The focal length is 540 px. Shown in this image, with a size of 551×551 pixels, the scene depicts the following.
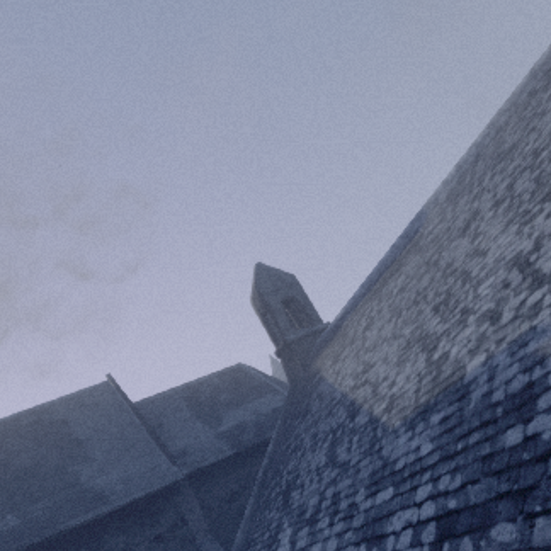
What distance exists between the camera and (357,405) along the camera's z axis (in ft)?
37.6

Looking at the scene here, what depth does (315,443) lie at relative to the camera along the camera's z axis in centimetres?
1330

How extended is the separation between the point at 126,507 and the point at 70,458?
11.5ft

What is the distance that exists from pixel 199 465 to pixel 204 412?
3680mm

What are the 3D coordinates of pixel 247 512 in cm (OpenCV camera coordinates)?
(-91, 769, 1647)

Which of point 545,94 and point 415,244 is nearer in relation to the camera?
point 545,94

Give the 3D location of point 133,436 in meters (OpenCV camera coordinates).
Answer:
(-5.61, 6.36, 20.24)

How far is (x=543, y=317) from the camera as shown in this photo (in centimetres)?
652

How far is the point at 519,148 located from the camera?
400 inches

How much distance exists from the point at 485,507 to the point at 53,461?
17637mm

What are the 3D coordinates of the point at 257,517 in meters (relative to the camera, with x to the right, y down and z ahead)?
(-0.55, 7.48, 15.69)

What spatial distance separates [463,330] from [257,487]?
438 inches

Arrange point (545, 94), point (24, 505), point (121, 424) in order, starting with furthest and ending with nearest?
point (121, 424)
point (24, 505)
point (545, 94)

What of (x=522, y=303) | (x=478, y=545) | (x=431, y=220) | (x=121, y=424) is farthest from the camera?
(x=121, y=424)

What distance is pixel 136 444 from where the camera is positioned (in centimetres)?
1978

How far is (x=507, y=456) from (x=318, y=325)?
1434 centimetres

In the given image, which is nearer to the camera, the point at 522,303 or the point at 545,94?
the point at 522,303

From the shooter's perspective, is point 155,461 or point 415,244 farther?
point 155,461

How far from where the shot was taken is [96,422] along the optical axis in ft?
69.2

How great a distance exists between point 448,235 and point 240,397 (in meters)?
14.2

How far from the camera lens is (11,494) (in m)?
17.5

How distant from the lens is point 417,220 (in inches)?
556

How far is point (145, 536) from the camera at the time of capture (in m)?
16.8
